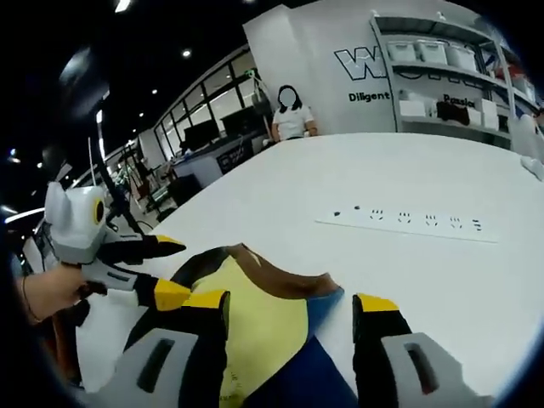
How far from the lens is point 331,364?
97 millimetres

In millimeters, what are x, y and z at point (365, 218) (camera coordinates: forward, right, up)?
(234, 116, -7)

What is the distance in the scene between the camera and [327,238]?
0.742 feet

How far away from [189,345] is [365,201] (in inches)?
11.18

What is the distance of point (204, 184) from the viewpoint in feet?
7.026

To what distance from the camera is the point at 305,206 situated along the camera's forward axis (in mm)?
305

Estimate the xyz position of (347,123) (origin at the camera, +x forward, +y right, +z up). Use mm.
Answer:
(2026, 845, 1178)

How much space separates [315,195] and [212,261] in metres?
0.212

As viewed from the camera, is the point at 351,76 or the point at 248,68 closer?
the point at 351,76

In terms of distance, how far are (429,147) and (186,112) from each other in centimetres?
521.6

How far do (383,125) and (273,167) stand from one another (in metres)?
2.013

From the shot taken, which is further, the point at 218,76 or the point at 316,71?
the point at 218,76

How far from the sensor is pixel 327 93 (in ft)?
6.236

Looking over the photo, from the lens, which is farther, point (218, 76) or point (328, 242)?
point (218, 76)

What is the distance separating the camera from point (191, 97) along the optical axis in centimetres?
341.7

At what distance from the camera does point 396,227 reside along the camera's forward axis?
0.660ft

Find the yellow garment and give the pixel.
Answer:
(255,327)

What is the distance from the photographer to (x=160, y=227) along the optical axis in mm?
433

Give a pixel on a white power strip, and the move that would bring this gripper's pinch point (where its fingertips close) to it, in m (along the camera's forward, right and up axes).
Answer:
(408,223), offset (0.071, 0.158, 0.043)
